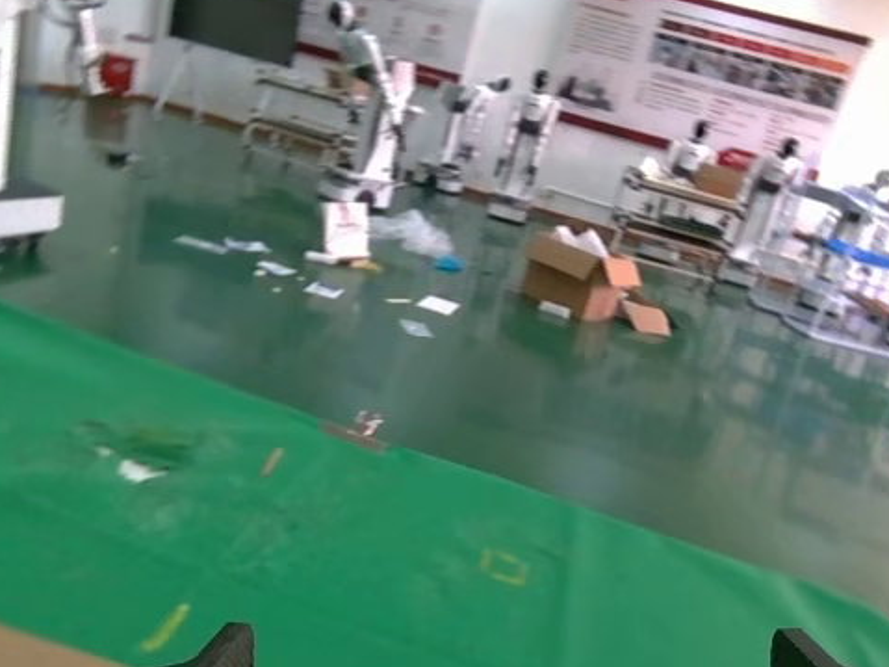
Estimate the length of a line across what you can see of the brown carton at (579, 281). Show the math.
Real size ≈ 58.9 cm
Edges: (527, 264), (622, 295)
Size in pixels = √((622 - 527)² + (295 - 264)²) = 100 px
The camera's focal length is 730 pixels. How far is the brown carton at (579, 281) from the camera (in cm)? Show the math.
Distance = focal length × real size / size in pixels = 730 × 58.9 / 100 = 430.0 cm
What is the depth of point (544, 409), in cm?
305.5
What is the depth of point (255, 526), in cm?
58.9
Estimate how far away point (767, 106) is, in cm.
652.4
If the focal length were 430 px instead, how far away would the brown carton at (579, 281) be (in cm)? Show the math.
Distance = focal length × real size / size in pixels = 430 × 58.9 / 100 = 253.3 cm
